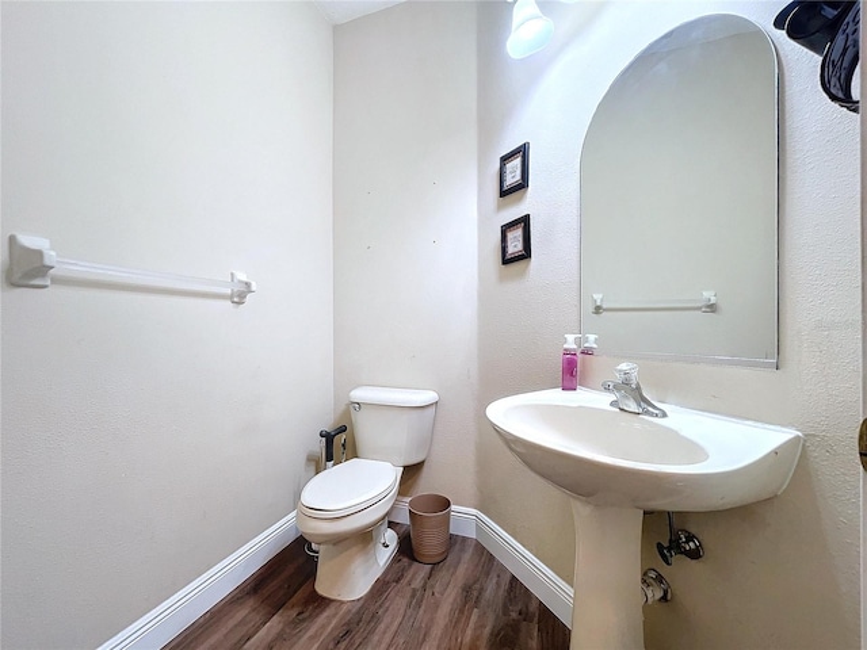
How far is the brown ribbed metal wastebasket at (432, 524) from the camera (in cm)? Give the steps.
Edges: (429, 493), (429, 564)
True size ~ 29.2 cm
Size in the image = 564 - 493 = 71 px
Focal length ~ 340 px
Distance from the camera = focal length * true size / size in the image = 340 * 29.2 / 71 = 139.8 cm
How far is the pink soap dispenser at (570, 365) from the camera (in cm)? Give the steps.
Edges: (571, 334), (568, 390)
True size ~ 17.9 cm
Size in the image = sqrt((571 - 568)**2 + (390 - 334)**2) = 56 px
Distance from the camera = focal length * true size / size in the image = 340 * 17.9 / 56 = 108.7 cm
